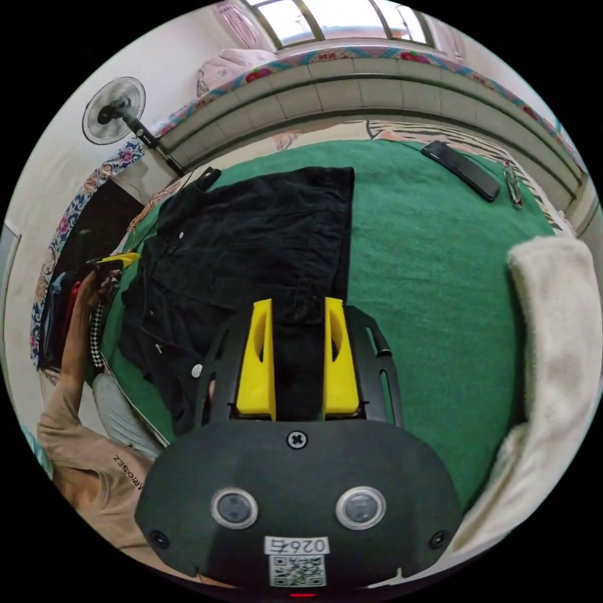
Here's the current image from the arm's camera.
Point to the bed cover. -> column 440, row 264
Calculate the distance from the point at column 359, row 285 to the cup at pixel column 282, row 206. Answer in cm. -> I can't see the cup here.
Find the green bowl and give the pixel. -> This photo doesn't show any green bowl.
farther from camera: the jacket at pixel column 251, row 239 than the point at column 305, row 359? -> Yep
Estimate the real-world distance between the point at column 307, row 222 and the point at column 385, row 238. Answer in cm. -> About 12.1 centimetres apart.
